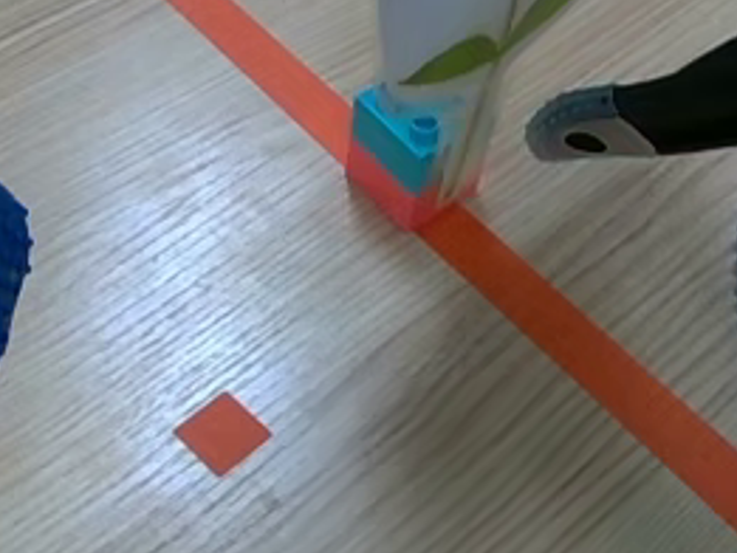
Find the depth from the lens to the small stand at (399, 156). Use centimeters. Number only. 33.4
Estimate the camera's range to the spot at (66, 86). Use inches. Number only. 15.2
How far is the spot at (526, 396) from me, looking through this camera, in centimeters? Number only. 33.3
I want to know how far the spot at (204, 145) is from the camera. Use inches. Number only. 14.8
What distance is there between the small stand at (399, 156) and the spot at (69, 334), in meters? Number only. 0.113
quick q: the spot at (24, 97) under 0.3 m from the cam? no
